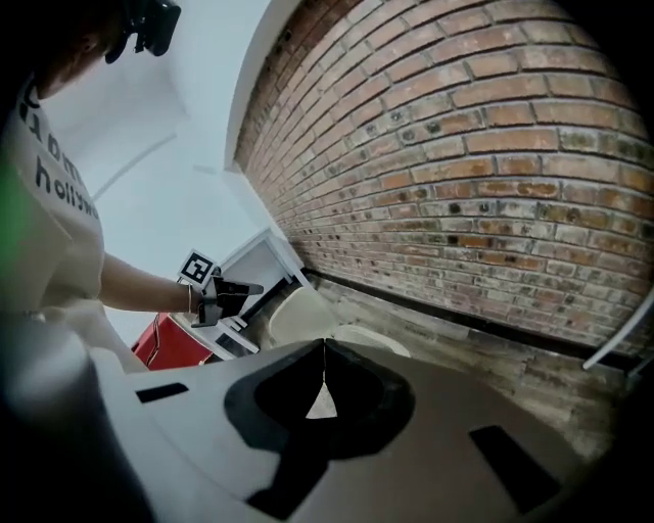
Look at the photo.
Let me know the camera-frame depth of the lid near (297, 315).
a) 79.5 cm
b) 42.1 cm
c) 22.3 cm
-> b
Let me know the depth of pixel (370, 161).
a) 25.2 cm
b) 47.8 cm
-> b
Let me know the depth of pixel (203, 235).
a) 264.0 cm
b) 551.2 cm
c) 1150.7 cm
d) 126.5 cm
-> d
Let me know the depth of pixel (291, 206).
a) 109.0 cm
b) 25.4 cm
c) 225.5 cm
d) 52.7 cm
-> a
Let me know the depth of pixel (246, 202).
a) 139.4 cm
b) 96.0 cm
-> a
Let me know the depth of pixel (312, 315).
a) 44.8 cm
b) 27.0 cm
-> a
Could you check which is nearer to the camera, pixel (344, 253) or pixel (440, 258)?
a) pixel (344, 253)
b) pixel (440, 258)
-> b
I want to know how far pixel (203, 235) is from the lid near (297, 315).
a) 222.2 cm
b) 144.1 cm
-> b
